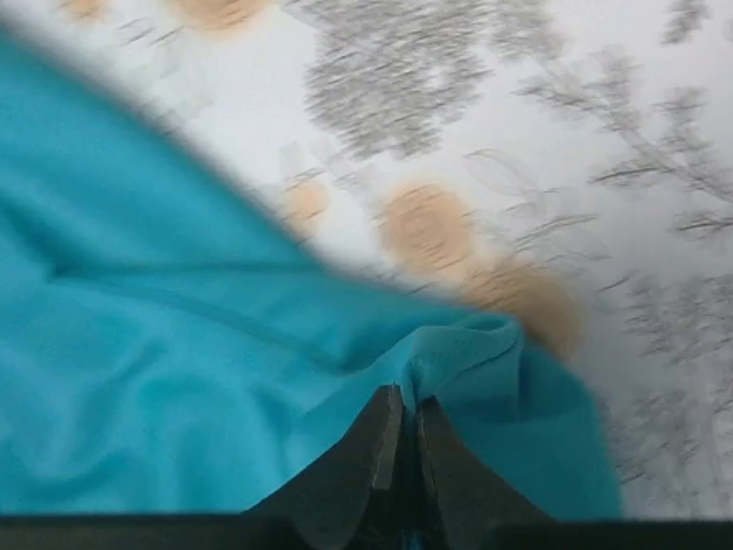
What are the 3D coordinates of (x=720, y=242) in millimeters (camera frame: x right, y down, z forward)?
(99, -9, 174)

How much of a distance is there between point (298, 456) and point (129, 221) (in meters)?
0.10

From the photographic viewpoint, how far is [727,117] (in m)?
0.17

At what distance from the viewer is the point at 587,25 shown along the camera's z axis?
0.17 m

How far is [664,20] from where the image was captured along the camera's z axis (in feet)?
0.55

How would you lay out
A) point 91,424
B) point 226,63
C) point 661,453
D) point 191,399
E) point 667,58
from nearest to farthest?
point 667,58
point 661,453
point 226,63
point 191,399
point 91,424

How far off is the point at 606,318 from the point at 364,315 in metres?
0.08

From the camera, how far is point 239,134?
222 millimetres

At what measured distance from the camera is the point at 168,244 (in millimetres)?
234

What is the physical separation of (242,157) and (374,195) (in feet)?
0.16

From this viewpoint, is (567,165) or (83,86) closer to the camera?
(567,165)

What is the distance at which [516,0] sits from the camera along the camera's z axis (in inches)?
7.06

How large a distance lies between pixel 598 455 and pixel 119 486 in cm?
21.0

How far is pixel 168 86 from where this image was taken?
0.746ft

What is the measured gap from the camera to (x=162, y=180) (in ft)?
0.74

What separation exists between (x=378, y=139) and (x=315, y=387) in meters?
0.09

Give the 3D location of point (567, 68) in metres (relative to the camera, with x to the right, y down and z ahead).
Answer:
(0.056, -0.057, 0.179)

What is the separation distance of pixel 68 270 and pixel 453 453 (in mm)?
197

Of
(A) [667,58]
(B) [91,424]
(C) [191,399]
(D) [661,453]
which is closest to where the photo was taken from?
(A) [667,58]

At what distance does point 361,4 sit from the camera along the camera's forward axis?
0.20 m

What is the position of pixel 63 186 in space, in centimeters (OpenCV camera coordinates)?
(-10.7, -3.1, 23.8)

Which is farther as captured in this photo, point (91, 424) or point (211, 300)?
point (91, 424)

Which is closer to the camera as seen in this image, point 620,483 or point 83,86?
point 620,483
